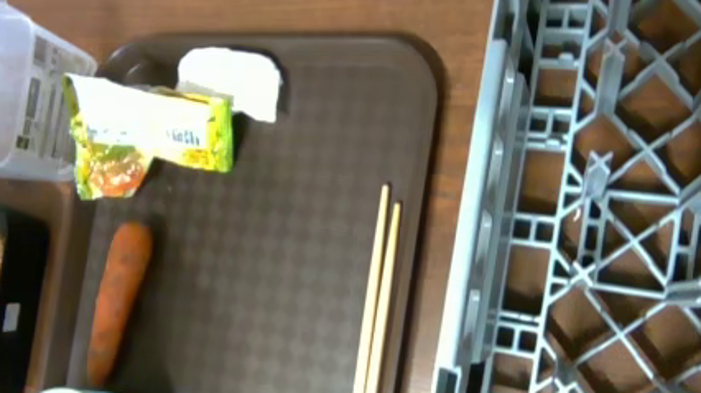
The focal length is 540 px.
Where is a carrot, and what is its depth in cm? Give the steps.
Position in the image: (134, 242)
Edges: (88, 377), (139, 224)
Span in pixels = √((139 - 88)² + (377 - 224)²) = 161 px
Physical span ≈ 13.0 cm
Depth = focal length × physical span / span in pixels = 540 × 13.0 / 161 = 43.6 cm
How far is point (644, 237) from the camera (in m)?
0.304
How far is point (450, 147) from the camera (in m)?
0.359
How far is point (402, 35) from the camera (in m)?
0.380
